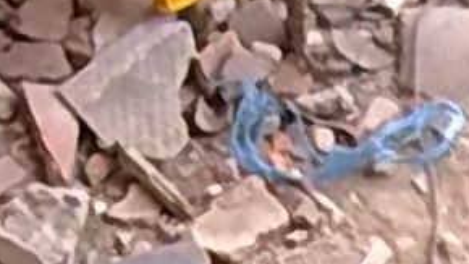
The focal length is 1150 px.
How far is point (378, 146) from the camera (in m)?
0.702
